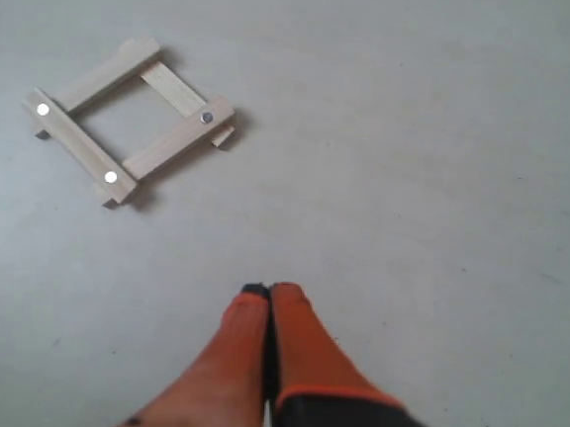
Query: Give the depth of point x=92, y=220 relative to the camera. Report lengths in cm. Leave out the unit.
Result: 33.2
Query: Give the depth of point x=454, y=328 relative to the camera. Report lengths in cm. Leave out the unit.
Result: 29.7
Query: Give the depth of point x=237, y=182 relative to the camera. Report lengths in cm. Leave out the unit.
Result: 33.1
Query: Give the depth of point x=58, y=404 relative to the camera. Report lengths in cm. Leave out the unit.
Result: 30.4
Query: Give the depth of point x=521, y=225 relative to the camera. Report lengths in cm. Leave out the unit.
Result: 30.9
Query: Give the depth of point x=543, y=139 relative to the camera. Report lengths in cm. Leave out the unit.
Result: 32.1
